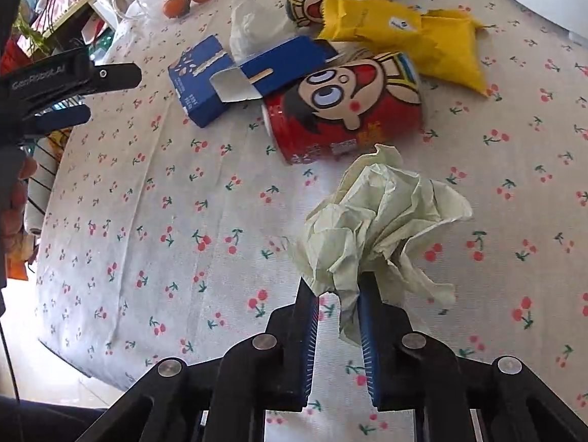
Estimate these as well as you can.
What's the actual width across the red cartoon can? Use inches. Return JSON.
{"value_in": 2.0}
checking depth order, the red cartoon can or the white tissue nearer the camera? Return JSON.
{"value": "red cartoon can"}
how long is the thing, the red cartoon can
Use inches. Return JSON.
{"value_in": 3.2}
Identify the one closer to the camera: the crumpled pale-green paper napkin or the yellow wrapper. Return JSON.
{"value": "crumpled pale-green paper napkin"}
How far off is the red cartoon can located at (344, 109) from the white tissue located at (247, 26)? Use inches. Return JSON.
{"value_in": 5.4}
